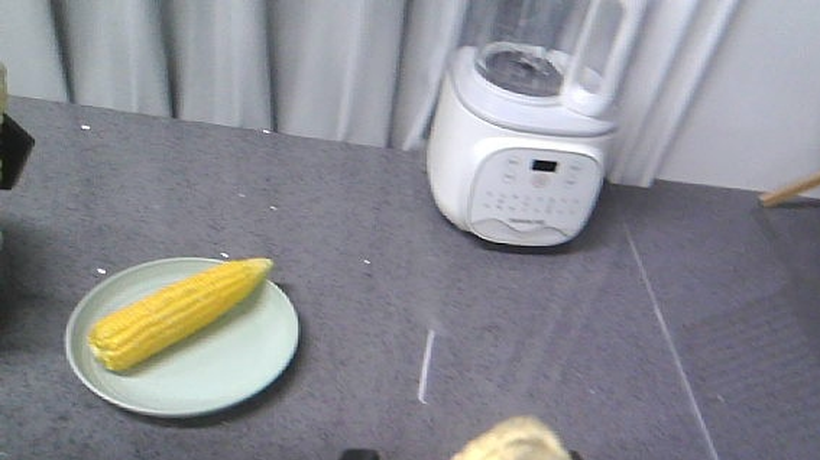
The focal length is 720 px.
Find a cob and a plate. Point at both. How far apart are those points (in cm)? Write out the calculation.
Cob: pixel (146, 326), depth: about 61.2 cm
Plate: pixel (213, 369), depth: about 64.4 cm
Offset in the image plane: about 5.9 cm
Depth offset = 64.4 - 61.2 = 3.2 cm
Straight-line distance = sqrt(offset in the image plane^2 + depth offset^2) = sqrt(5.9^2 + 3.2^2) = 6.7 cm
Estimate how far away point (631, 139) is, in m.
0.989
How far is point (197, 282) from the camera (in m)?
0.653
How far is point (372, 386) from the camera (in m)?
0.677
